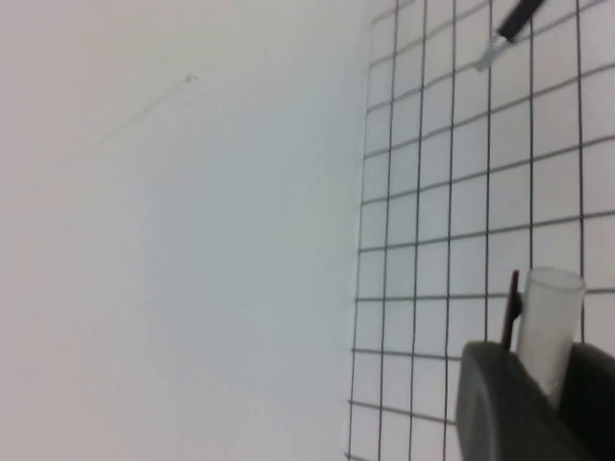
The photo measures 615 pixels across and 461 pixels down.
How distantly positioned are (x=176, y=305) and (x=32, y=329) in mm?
115

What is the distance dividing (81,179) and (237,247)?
152 mm

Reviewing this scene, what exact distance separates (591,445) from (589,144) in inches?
15.81

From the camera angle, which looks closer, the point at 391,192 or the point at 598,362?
the point at 598,362

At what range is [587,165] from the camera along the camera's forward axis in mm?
445

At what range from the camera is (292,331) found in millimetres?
571

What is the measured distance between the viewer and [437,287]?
560 mm

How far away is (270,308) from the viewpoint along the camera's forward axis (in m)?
0.56

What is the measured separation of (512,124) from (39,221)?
1.321 feet

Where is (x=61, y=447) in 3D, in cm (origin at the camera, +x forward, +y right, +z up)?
(41.8, -17.3, -14.9)

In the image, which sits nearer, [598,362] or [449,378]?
[598,362]

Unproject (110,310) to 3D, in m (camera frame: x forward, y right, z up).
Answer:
(0.456, -0.151, -0.057)

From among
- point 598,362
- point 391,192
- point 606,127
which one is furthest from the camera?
point 391,192

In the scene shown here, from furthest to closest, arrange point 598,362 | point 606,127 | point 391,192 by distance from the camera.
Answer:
1. point 391,192
2. point 606,127
3. point 598,362

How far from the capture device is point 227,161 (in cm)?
55.1

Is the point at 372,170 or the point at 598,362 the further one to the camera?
the point at 372,170

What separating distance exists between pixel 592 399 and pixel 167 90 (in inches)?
18.99

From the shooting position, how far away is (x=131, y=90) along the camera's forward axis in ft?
1.64

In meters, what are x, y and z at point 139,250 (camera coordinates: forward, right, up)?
(0.480, -0.135, -0.010)

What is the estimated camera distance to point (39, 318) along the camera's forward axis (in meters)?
0.42

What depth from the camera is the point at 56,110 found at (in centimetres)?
45.7

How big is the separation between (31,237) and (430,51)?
0.46 meters

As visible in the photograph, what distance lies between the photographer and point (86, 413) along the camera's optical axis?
1.418ft
